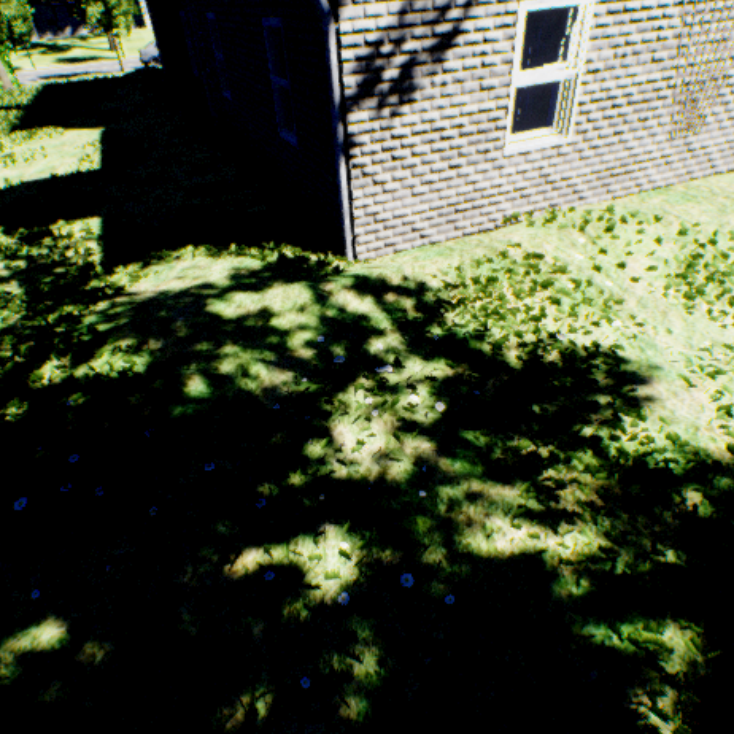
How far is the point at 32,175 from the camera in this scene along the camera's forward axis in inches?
454

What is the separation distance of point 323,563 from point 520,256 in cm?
419

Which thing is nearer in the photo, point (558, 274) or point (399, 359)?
point (399, 359)

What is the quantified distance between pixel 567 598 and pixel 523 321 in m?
2.67

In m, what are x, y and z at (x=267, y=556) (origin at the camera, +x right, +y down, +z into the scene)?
(-0.66, 1.26, 3.33)

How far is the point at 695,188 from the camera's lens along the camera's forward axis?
7906mm

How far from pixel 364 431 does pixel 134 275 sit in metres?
4.28

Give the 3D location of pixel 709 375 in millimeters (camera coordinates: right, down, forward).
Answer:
(2967, 77, 4506)

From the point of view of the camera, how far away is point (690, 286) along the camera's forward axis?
5402 mm

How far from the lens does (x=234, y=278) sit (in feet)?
19.3

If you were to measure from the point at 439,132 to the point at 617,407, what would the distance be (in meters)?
3.79

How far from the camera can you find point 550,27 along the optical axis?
6.28 m

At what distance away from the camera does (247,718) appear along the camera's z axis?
2.59 meters

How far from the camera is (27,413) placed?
14.4 feet

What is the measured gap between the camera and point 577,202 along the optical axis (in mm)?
7478

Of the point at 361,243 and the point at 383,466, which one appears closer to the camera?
the point at 383,466

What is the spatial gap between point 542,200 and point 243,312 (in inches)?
181

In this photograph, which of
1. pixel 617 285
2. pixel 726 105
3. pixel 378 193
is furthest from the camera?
pixel 726 105

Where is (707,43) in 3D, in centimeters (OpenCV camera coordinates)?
(449, -427, 690)

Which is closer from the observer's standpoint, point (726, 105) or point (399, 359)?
point (399, 359)

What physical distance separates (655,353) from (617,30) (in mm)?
4207

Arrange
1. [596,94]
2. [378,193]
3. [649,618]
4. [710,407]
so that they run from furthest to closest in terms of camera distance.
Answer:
[596,94] → [378,193] → [710,407] → [649,618]

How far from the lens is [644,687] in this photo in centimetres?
264
